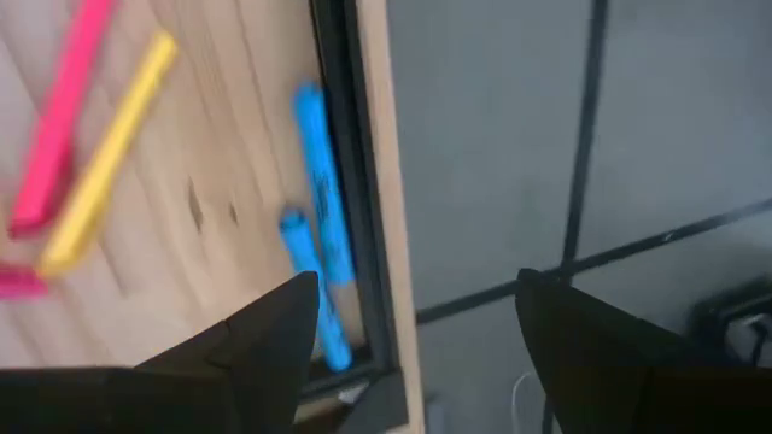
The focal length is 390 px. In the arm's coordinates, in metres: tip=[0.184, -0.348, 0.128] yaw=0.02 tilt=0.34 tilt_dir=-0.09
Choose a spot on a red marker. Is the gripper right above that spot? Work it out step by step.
Red marker: pixel (46, 176)
Going straight down, the gripper lands at: (325, 168)
Error right in the picture ≈ -0.132 m
Error up in the picture ≈ 0.008 m (measured in the arm's xy plane; from this camera angle, the point appears below the landing spot)
Picture right, in the arm's axes = (cos(yaw), sin(yaw)) = (cos(0.02), sin(0.02)) = (1.000, 0.020)
Picture up, in the arm's axes = (-sin(yaw), cos(yaw)) = (-0.020, 1.000)
Move = error right · picture right + error up · picture up = -0.132 · (1.000, 0.020) + 0.008 · (-0.020, 1.000) = (-0.132, 0.005) m
Goal = tip + move = (0.184, -0.348) + (-0.132, 0.005) = (0.052, -0.343) m
Length of the move = √((-0.132)² + 0.005²) = 0.132 m
Lined up (within 0.02 m)? 0.132 ≥ 0.02, so no
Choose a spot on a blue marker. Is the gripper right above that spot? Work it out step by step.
Blue marker: pixel (293, 227)
Going straight down, the gripper lands at: (325, 168)
Error right in the picture ≈ -0.021 m
Error up in the picture ≈ -0.034 m
Picture right, in the arm's axes = (cos(yaw), sin(yaw)) = (cos(0.02), sin(0.02)) = (1.000, 0.020)
Picture up, in the arm's axes = (-sin(yaw), cos(yaw)) = (-0.020, 1.000)
Move = error right · picture right + error up · picture up = -0.021 · (1.000, 0.020) + (-0.034) · (-0.020, 1.000) = (-0.020, -0.034) m
Goal = tip + move = (0.184, -0.348) + (-0.020, -0.034) = (0.164, -0.382) m
Length of the move = √((-0.020)² + (-0.034)²) = 0.039 m
Lined up (within 0.02 m)? 0.039 ≥ 0.02, so no
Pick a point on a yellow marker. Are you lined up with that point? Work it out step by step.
Yellow marker: pixel (79, 218)
Going straight down, the gripper lands at: (325, 168)
Error right in the picture ≈ -0.124 m
Error up in the picture ≈ -0.016 m
Picture right, in the arm's axes = (cos(yaw), sin(yaw)) = (cos(0.02), sin(0.02)) = (1.000, 0.020)
Picture up, in the arm's axes = (-sin(yaw), cos(yaw)) = (-0.020, 1.000)
Move = error right · picture right + error up · picture up = -0.124 · (1.000, 0.020) + (-0.016) · (-0.020, 1.000) = (-0.124, -0.018) m
Goal = tip + move = (0.184, -0.348) + (-0.124, -0.018) = (0.060, -0.366) m
Length of the move = √((-0.124)² + (-0.018)²) = 0.125 m
Lined up (within 0.02 m)? 0.125 ≥ 0.02, so no
